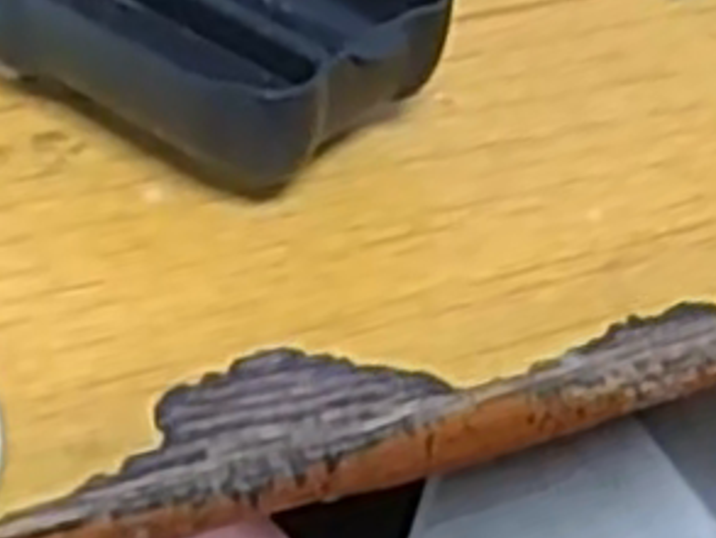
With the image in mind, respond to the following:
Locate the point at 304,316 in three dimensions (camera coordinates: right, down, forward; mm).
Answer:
(-8, 7, 230)

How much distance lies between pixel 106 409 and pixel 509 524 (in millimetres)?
207

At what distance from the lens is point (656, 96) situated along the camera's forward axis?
0.912ft

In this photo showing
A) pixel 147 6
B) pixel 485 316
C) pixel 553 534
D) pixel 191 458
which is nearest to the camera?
pixel 191 458

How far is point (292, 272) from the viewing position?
238 millimetres

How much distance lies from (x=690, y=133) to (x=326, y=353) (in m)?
0.084

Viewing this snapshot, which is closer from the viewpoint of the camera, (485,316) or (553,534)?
(485,316)

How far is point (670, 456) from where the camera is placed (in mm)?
416

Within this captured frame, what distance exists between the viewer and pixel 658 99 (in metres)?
0.277

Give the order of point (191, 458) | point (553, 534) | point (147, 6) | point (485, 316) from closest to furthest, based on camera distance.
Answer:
1. point (191, 458)
2. point (485, 316)
3. point (147, 6)
4. point (553, 534)

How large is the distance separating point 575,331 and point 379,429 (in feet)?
0.111

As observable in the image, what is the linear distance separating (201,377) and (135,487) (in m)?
0.020

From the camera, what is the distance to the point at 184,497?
209 millimetres

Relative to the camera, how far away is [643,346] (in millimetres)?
231

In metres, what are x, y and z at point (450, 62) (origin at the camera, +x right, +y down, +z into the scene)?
(0.017, -0.037, 0.283)

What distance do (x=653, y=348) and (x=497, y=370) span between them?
25 millimetres

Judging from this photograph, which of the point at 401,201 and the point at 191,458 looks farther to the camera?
the point at 401,201

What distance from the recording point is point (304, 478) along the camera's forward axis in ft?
0.704

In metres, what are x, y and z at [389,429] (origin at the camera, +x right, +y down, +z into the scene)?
(0.004, 0.022, 0.218)

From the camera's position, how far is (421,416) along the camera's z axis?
21.9cm

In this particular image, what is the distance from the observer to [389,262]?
24.1cm

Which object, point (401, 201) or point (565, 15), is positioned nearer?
point (401, 201)

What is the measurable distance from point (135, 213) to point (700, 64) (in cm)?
10.8
